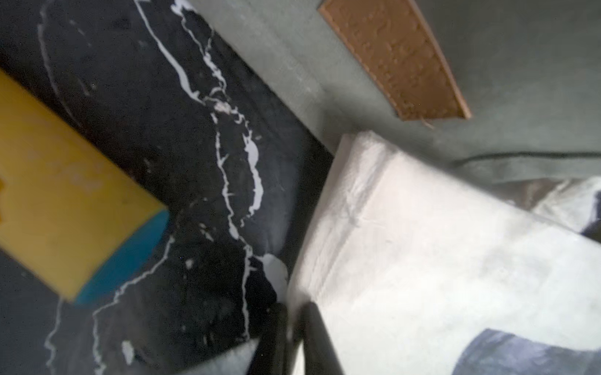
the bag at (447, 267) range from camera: 102 millimeters.
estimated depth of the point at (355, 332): 105 millimeters.
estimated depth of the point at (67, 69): 69 millimeters.
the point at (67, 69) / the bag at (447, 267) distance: 145 millimeters.
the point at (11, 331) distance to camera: 73 millimeters.
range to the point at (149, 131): 77 millimeters.
